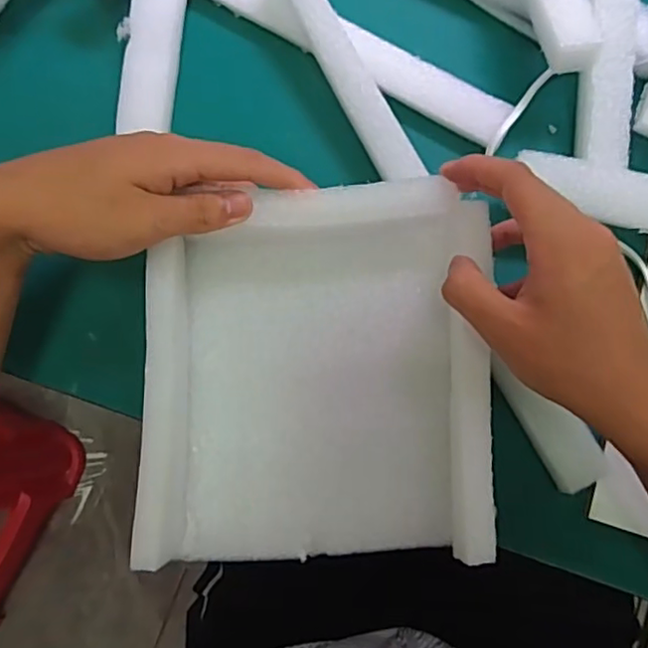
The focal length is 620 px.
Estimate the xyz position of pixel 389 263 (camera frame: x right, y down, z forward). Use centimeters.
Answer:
(3.6, -3.4, 34.6)

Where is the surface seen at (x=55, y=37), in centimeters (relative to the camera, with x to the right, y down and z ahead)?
(-17.9, -19.1, 41.4)

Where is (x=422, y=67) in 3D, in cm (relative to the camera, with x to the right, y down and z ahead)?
(6.5, -16.9, 40.7)

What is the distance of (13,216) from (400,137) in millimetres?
224

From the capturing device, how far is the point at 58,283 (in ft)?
1.259

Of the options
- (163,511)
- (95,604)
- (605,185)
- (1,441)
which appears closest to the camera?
(163,511)

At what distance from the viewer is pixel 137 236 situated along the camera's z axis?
11.55 inches

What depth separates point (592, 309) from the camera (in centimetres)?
27.4

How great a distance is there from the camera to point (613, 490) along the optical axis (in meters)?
0.365

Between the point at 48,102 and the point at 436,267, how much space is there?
0.288 m

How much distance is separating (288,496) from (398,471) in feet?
0.205

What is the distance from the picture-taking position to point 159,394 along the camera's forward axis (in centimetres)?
32.0

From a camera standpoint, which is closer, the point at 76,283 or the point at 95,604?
the point at 76,283

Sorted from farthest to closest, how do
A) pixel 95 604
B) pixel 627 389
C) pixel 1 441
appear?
pixel 95 604, pixel 1 441, pixel 627 389

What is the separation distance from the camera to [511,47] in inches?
16.61

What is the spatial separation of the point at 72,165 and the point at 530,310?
21.9cm

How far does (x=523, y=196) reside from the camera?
28.9 centimetres

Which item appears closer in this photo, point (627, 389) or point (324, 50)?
point (627, 389)

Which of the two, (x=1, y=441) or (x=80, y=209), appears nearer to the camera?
(x=80, y=209)

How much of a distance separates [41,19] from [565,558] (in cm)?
47.4

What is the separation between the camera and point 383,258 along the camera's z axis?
1.135 ft

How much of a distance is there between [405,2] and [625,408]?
0.322 meters

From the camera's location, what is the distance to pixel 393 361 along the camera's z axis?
0.351m
